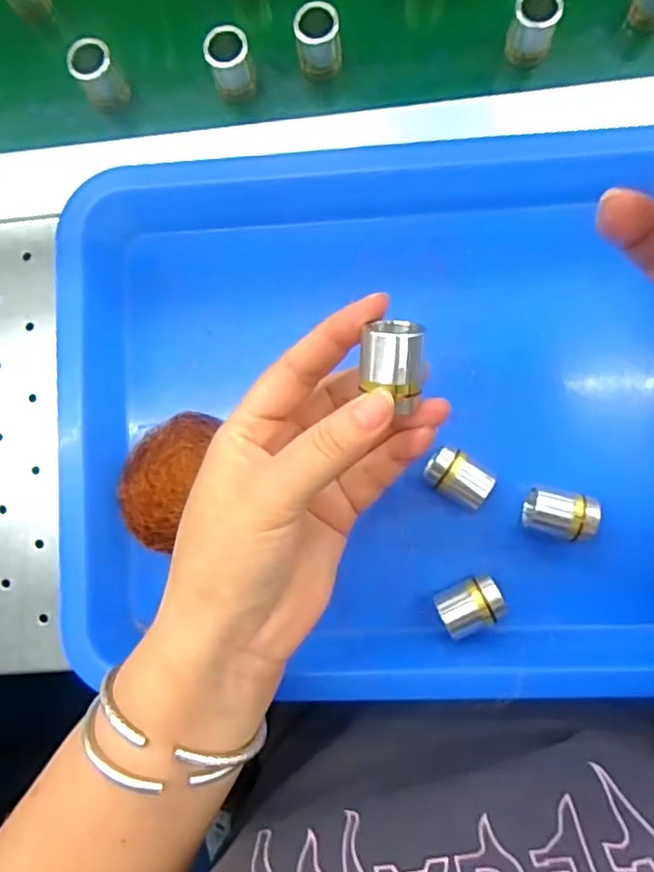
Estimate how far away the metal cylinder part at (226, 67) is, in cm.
32.4
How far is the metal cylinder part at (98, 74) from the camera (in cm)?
33.1
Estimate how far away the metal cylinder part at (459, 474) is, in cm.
29.7
